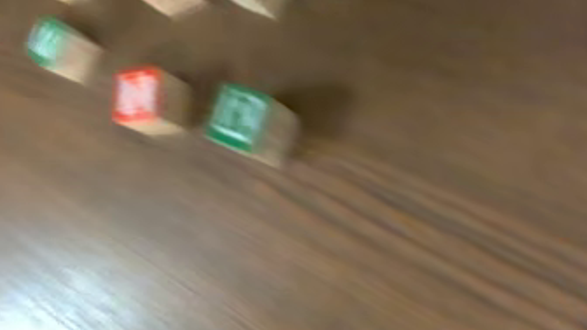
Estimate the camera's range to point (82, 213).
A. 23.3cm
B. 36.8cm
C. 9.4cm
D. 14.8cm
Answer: B. 36.8cm
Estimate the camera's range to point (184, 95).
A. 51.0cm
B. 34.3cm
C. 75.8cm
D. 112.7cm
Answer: B. 34.3cm
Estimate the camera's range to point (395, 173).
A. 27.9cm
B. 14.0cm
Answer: A. 27.9cm
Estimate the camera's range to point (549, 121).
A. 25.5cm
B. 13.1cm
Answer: A. 25.5cm
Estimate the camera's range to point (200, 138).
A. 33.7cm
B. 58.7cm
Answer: A. 33.7cm
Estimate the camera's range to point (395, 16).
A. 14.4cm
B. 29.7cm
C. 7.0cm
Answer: B. 29.7cm
